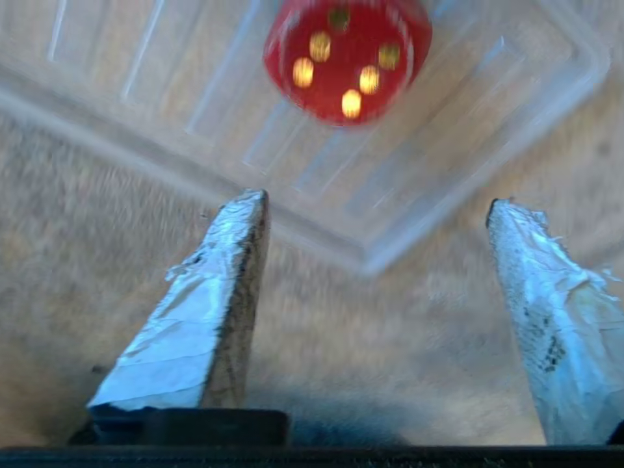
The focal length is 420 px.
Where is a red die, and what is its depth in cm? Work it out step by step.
Position in the image: (347, 59)
Edge pixels: (264, 63), (423, 63)
Size in the image = 423 - 264 = 159 px
Physical size ~ 5.7 cm
Distance from the camera = focal length * physical size / size in the image = 420 * 5.7 / 159 = 15.1 cm
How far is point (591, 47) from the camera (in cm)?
18.8
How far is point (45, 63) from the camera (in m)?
0.19
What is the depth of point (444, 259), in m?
0.29
